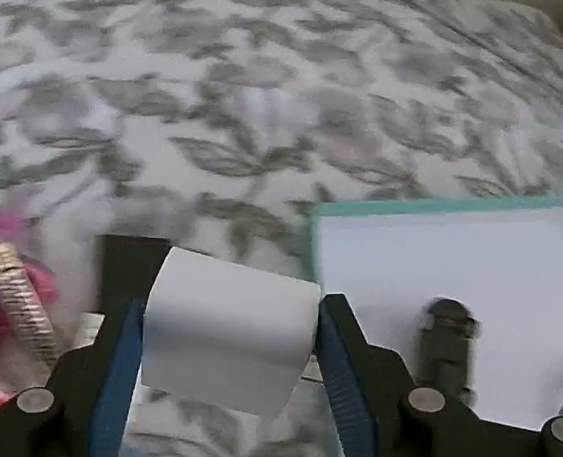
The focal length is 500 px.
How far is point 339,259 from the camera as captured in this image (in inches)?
12.04

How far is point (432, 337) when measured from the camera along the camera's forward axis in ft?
0.876

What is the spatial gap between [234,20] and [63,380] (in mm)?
375

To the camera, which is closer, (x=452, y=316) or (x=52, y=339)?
(x=52, y=339)

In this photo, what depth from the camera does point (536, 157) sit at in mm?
390

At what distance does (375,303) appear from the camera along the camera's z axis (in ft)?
0.973

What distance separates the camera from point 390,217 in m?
0.311

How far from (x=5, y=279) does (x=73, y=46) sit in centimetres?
21.7

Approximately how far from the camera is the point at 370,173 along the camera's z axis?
0.345m

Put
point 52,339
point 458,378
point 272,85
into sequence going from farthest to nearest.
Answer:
point 272,85 → point 458,378 → point 52,339

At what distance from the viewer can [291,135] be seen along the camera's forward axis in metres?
0.346

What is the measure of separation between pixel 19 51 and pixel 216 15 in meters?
0.170

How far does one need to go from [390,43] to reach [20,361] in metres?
0.386

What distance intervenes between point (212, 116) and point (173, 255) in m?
0.235

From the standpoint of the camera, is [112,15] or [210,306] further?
[112,15]

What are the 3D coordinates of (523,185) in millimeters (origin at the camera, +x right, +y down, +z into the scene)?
(201, -31, 373)

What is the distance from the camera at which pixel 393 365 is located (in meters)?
0.090

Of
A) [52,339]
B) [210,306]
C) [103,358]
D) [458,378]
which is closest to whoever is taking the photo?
[103,358]

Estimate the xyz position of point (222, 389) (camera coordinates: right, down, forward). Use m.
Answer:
(-0.014, 0.040, 0.119)

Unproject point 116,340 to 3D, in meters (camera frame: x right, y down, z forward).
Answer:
(-0.032, 0.023, 0.091)

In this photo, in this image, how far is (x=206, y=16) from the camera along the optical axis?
0.388m

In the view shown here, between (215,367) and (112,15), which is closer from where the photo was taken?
(215,367)
